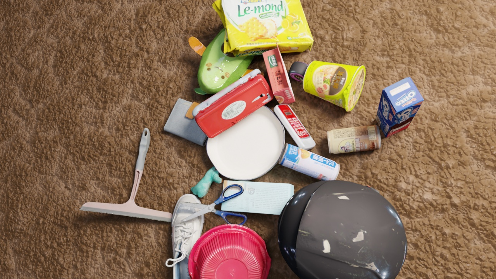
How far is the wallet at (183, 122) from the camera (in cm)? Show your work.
Edges: (166, 121), (207, 138)
Physical span: about 12.2 cm
Span in the image = sqrt((207 - 166)^2 + (138 - 121)^2) = 44 px
Focal length: about 360 px
Depth = focal length * physical span / span in the image = 360 * 12.2 / 44 = 99.8 cm
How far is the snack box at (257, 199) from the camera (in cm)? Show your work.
Edges: (223, 189), (294, 193)
Physical span: about 17.3 cm
Span in the image = sqrt((294 - 223)^2 + (193 - 189)^2) = 71 px
Depth = focal length * physical span / span in the image = 360 * 17.3 / 71 = 87.7 cm
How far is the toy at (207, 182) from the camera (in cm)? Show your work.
Edges: (193, 193), (218, 172)
Physical span: about 8.5 cm
Span in the image = sqrt((218 - 193)^2 + (193 - 172)^2) = 33 px
Depth = focal length * physical span / span in the image = 360 * 8.5 / 33 = 92.7 cm
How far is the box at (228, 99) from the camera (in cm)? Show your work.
Edges: (198, 126), (267, 82)
Physical span: about 20.5 cm
Span in the image = sqrt((267 - 198)^2 + (126 - 82)^2) = 82 px
Depth = focal length * physical span / span in the image = 360 * 20.5 / 82 = 90.0 cm
